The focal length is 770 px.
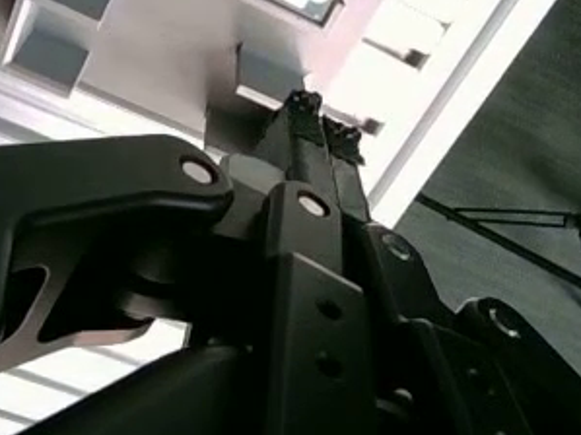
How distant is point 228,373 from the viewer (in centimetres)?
8.5

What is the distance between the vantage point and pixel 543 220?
1394 millimetres

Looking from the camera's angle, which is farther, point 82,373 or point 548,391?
point 82,373

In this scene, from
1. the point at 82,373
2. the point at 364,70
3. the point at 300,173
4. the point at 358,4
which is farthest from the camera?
the point at 82,373

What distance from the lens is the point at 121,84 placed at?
1.169 ft

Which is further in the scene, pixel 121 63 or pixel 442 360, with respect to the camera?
pixel 121 63

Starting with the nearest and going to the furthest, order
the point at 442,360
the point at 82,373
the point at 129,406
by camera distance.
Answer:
the point at 129,406, the point at 442,360, the point at 82,373

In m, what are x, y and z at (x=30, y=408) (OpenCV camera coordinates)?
(-0.165, 0.121, 0.482)

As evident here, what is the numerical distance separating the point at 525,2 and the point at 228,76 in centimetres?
13.8

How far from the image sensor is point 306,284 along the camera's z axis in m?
0.096

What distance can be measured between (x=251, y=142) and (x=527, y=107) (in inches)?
42.23

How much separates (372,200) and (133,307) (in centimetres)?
30.9

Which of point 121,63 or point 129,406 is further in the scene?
point 121,63

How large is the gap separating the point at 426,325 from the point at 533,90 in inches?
50.93

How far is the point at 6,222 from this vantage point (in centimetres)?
8.4

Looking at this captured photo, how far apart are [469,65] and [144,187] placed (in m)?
0.293

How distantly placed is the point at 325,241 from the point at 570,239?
1.388 metres

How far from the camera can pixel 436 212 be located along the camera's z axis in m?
1.447

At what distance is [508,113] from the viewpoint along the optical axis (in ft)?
4.384

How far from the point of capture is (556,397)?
10.7 centimetres

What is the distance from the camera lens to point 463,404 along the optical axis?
8.7cm

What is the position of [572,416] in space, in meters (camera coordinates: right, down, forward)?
(0.037, 0.026, 0.105)

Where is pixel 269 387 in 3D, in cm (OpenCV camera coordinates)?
(-0.2, 1.7, 7.7)
